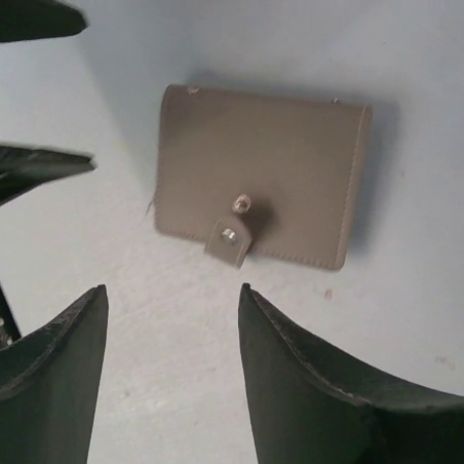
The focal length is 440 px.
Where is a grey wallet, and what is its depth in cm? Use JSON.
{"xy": [261, 153], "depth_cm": 21.1}
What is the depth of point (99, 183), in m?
0.290
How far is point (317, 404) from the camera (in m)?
0.067
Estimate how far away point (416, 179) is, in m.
0.194
